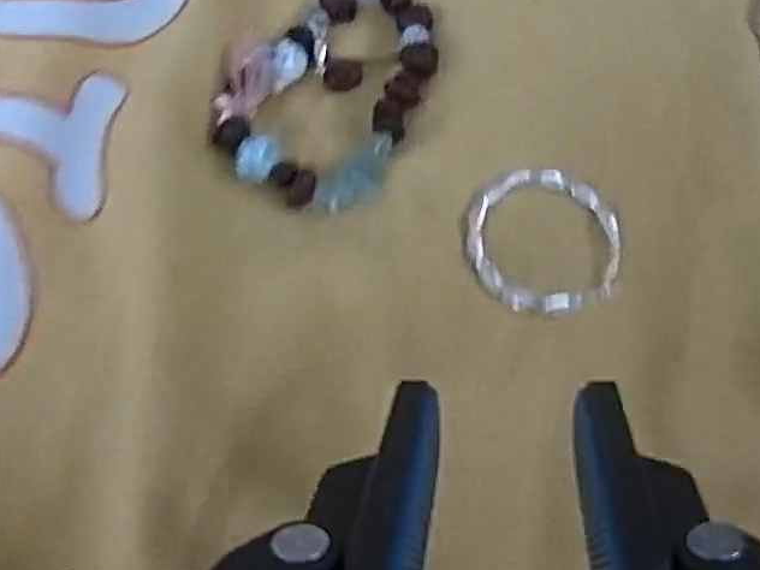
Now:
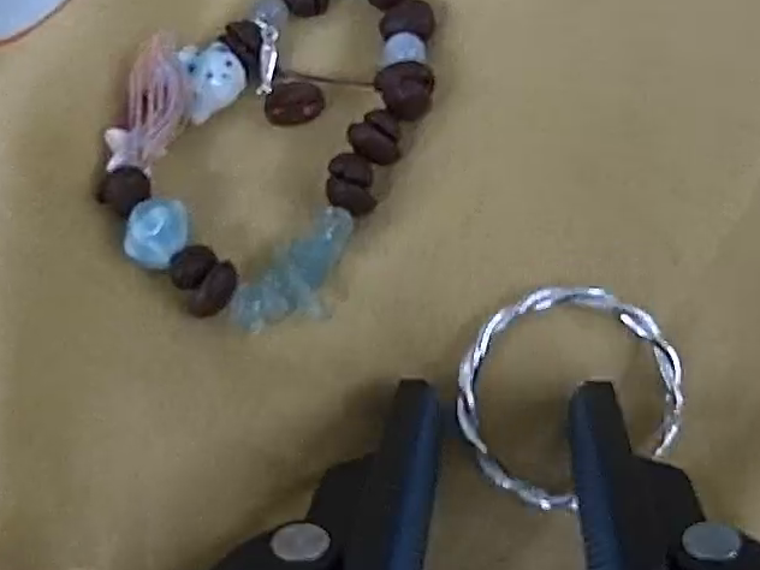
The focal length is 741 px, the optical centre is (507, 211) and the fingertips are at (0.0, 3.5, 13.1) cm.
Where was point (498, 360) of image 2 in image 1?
[495, 224]
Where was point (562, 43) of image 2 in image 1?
[520, 26]
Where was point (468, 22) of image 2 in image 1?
[456, 15]
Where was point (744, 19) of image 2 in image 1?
[647, 3]
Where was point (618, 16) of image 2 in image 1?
[558, 6]
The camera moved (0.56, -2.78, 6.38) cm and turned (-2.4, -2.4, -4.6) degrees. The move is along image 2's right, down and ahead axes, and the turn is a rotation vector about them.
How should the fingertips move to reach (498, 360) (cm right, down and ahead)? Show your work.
Match in image 1: (495, 224)
Lens distortion: small
Corrected for the turn = (495, 224) rotated by (2.4, 2.4, 4.6) degrees = (526, 193)
Disparity in y = 193 − 360 = -167 px
Pixels from centre = 193 − 211 = -18 px
Depth = (focal length × move down − pixels from centre × move ahead) / disparity = (741 × (-2.78) − (-18) × 6.38) / (-167) = (-2059.98 − (-114.84)) / (-167) = -1945.14 / (-167) = 11.6 cm
Right of the camera = (x − centre x) × depth / focal length = (498 − 507) × 11.6 / 741 = -0.1 cm
Down from the camera = (y − centre y) × depth / focal length = (360 − 211) × 11.6 / 741 = 2.3 cm
From the fingertips = (right, down, depth) − fingertips = (-0.1, 2.3, 11.6) − (0.0, 3.5, 13.1) = (-0.1, -1.2, -1.5) cm
Would the fingertips close on that exact spot? maybe
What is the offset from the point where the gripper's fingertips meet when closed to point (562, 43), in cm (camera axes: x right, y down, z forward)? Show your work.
Match in image 1: (520, 26)
Lens distortion: small
Corrected for the turn = (520, 26) rotated by (2.4, 2.4, 4.6) degrees = (568, -5)
Disparity in y = -5 − 43 = -48 px
Pixels from centre = -5 − 211 = -216 px
Depth = (focal length × move down − pixels from centre × move ahead) / disparity = (741 × (-2.78) − (-216) × 6.38) / (-48) = (-2059.98 − (-1378.08)) / (-48) = -681.9 / (-48) = 14.2 cm
Right of the camera = (x − centre x) × depth / focal length = (562 − 507) × 14.2 / 741 = 1.1 cm
Down from the camera = (y − centre y) × depth / focal length = (43 − 211) × 14.2 / 741 = -3.2 cm
From the fingertips = (right, down, depth) − fingertips = (1.1, -3.2, 14.2) − (0.0, 3.5, 13.1) = (1.1, -6.7, 1.1) cm
Would the fingertips close on that exact spot? no
